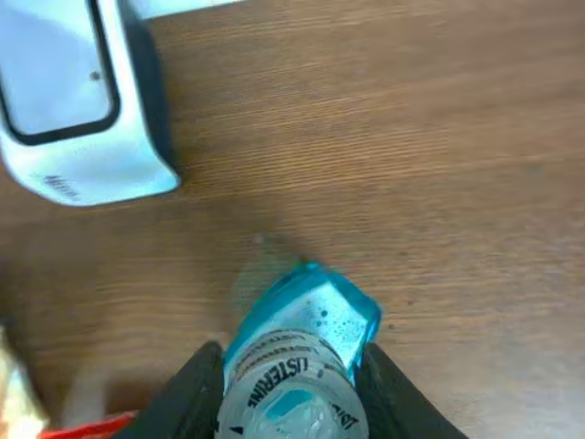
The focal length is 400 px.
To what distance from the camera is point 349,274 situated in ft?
0.830

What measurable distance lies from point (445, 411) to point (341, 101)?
206 mm

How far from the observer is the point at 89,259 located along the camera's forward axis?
27.8 cm

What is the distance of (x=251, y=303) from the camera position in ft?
0.847

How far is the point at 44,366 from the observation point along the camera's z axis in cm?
27.1

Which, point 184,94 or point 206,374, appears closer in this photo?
point 206,374

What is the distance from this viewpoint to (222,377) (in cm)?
9.1

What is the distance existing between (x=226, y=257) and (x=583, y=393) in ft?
0.742

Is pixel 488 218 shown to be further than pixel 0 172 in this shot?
No

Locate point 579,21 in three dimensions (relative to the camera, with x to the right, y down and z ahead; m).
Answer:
(0.188, -0.130, 0.259)

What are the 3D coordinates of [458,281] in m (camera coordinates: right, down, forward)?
(0.102, 0.038, 0.244)

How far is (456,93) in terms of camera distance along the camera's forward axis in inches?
10.32

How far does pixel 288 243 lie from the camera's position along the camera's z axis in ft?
0.858

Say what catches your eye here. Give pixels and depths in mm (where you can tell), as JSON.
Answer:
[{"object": "small blue Listerine mouthwash bottle", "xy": [300, 349]}, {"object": "white barcode scanner", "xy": [67, 100], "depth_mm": 221}]

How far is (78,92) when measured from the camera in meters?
0.220

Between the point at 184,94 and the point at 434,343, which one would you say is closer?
the point at 434,343

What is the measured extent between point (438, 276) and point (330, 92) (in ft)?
0.465

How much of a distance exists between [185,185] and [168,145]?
0.030 metres
